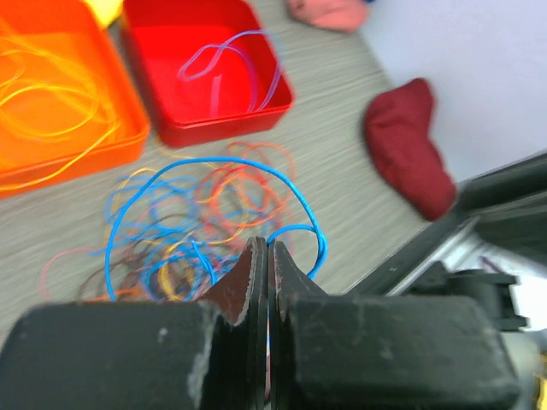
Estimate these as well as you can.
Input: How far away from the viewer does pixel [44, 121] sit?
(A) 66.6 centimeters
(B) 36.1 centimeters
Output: B
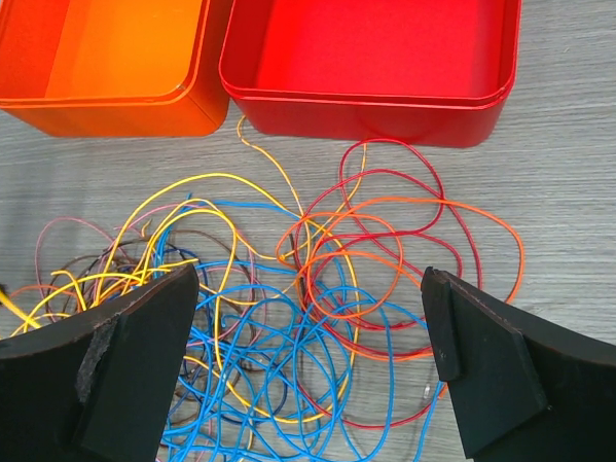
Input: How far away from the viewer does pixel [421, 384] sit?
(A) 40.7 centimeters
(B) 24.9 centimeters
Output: B
